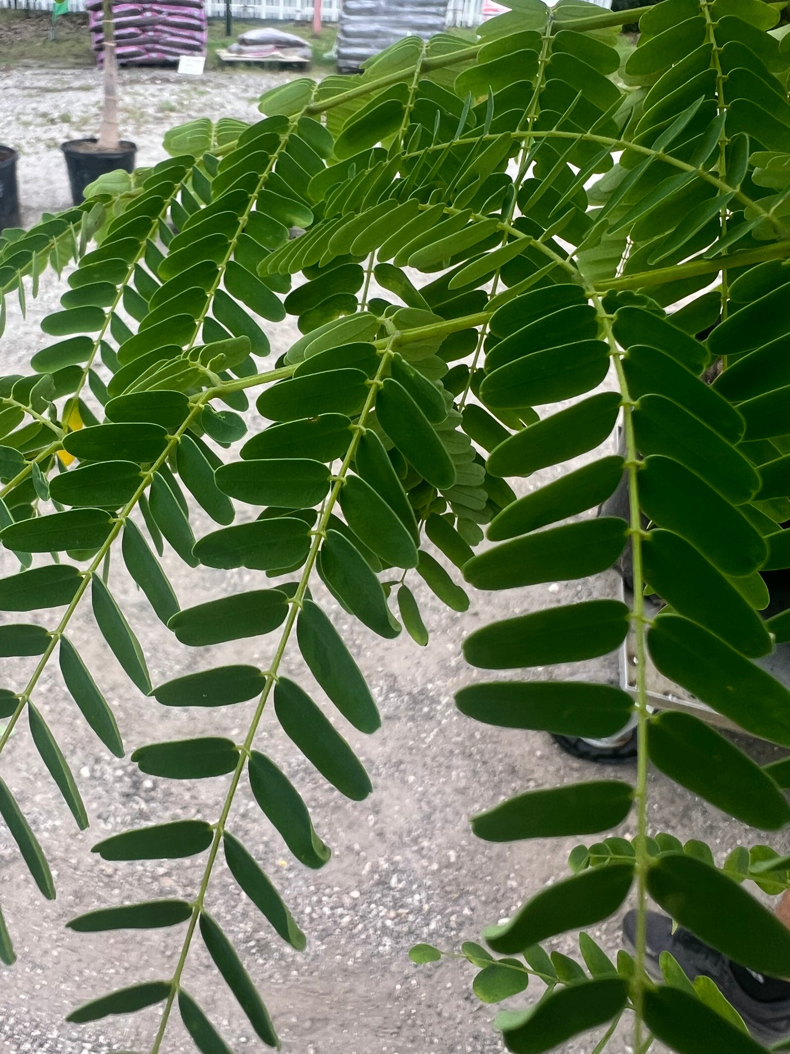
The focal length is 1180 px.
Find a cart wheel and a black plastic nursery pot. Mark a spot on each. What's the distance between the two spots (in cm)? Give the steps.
Cart wheel: at (600, 749), depth ≈ 280.4 cm
Black plastic nursery pot: at (94, 162), depth ≈ 496.1 cm
Gap across the image ≈ 270.2 cm
Depth gap = 496.1 − 280.4 = 215.7 cm
Straight-line distance = √(gap across the image² + depth gap²) = √(270.2² + 215.7²) = 345.7 cm
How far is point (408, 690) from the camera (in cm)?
310.7
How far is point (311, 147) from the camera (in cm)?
146.5
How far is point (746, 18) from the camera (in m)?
1.31
